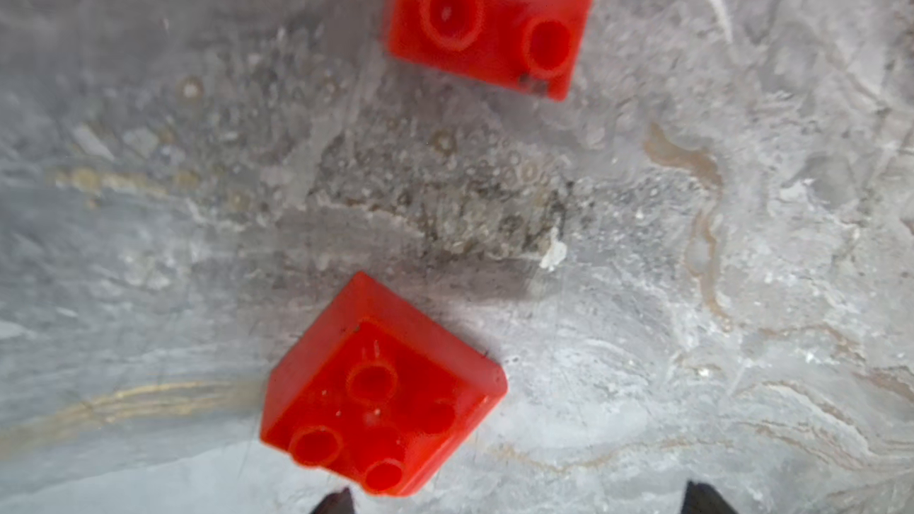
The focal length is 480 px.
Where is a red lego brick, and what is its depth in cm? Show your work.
Pixel: (383, 391)
Edge pixels: (295, 344), (453, 452)
Size in pixels = √((453 - 295)² + (452 - 344)²) = 191 px
True size ≈ 4.1 cm
Distance = focal length · true size / size in pixels = 480 · 4.1 / 191 = 10.3 cm
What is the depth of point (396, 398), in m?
0.098
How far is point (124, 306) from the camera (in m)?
0.091
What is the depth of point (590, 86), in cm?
10.6
